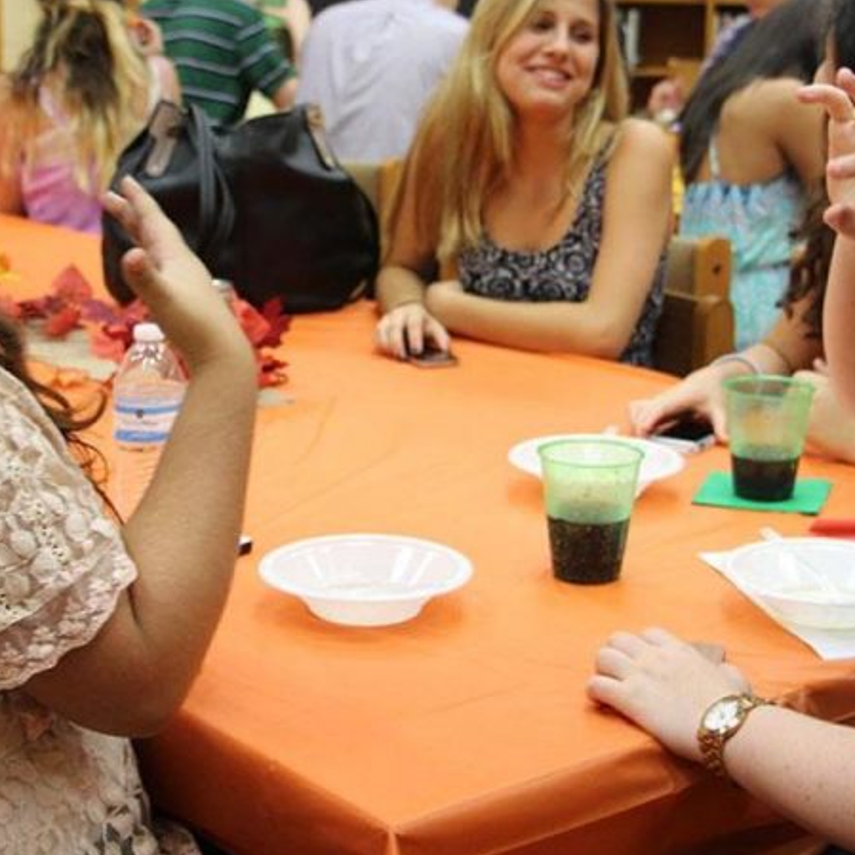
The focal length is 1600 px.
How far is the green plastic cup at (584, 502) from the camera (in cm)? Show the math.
Endpoints: (590, 435), (590, 586)
Actual size ≈ 15.0 cm
Apparent size = 586 - 435 = 151 px
Depth = focal length * actual size / apparent size = 1600 * 15.0 / 151 = 158.9 cm
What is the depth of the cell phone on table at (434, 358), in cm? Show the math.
Endpoints: (404, 360), (458, 360)
Actual size ≈ 8.8 cm
Apparent size = 458 - 404 = 54 px
Depth = focal length * actual size / apparent size = 1600 * 8.8 / 54 = 260.7 cm
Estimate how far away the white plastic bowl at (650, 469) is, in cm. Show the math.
Endpoints: (512, 446), (683, 468)
Actual size ≈ 21.1 cm
Apparent size = sqrt((683 - 512)^2 + (468 - 446)^2) = 172 px
Depth = focal length * actual size / apparent size = 1600 * 21.1 / 172 = 196.3 cm
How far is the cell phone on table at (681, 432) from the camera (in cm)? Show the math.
Endpoints: (659, 421), (713, 443)
Actual size ≈ 7.9 cm
Apparent size = sqrt((713 - 659)^2 + (443 - 421)^2) = 58 px
Depth = focal length * actual size / apparent size = 1600 * 7.9 / 58 = 217.9 cm
